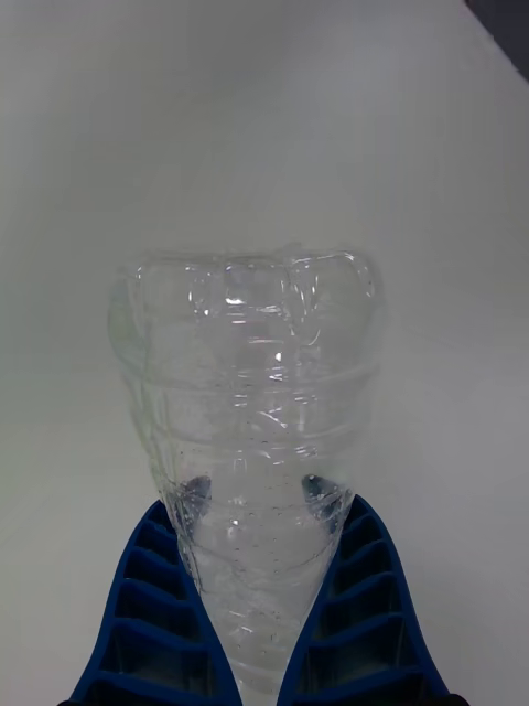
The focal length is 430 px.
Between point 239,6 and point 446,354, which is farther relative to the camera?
point 239,6

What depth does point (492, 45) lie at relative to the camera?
17.8cm

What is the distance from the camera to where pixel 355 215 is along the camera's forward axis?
0.632ft

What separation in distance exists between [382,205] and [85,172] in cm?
19.0

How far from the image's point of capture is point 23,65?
1.024 ft

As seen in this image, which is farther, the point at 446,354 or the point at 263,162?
the point at 263,162

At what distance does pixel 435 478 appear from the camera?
6.51 inches

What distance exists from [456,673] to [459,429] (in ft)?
0.28

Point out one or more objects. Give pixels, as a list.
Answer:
- bottle [247,364]

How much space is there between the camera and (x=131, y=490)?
0.22 m

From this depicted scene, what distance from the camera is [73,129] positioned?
28.1 centimetres

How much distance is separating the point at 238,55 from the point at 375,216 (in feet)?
0.42

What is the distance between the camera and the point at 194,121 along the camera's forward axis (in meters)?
0.24

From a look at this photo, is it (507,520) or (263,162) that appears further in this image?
(263,162)

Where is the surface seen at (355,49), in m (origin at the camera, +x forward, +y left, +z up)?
(0.204, -0.044, 0.145)

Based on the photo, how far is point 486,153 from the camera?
0.17m

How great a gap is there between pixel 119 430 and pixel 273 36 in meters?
0.22

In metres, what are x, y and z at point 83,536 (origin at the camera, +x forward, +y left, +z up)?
(0.232, 0.097, -0.098)
